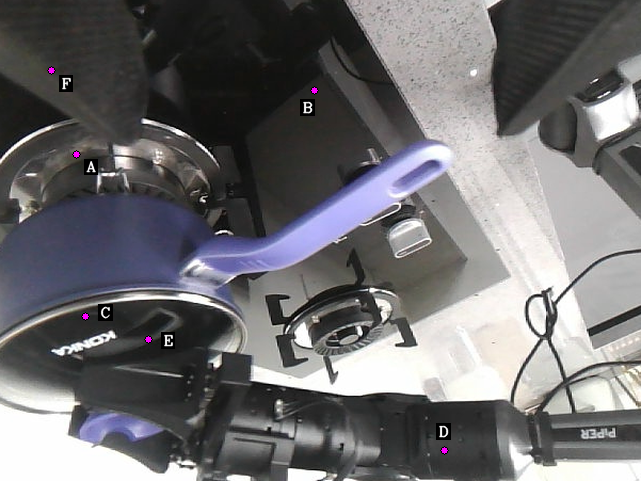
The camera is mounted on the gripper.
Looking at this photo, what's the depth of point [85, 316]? 11.4 inches
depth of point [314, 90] 16.1 inches
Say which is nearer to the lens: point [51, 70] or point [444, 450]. Point [51, 70]
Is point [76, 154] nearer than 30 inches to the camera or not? Yes
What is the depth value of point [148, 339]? 12.8 inches
